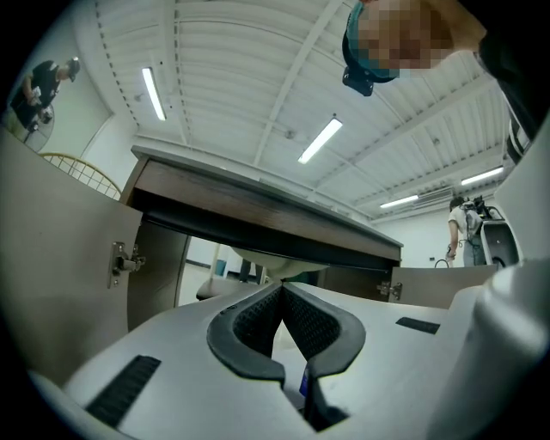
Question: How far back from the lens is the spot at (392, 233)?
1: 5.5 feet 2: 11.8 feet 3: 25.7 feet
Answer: 2

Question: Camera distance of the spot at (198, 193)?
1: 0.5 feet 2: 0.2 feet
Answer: 1

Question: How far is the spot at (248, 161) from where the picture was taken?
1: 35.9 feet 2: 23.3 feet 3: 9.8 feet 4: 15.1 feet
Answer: 3

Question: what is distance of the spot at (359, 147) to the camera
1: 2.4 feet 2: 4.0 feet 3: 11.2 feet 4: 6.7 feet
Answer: 4

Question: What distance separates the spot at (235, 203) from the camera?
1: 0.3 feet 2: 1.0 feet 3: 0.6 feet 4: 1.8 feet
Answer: 3

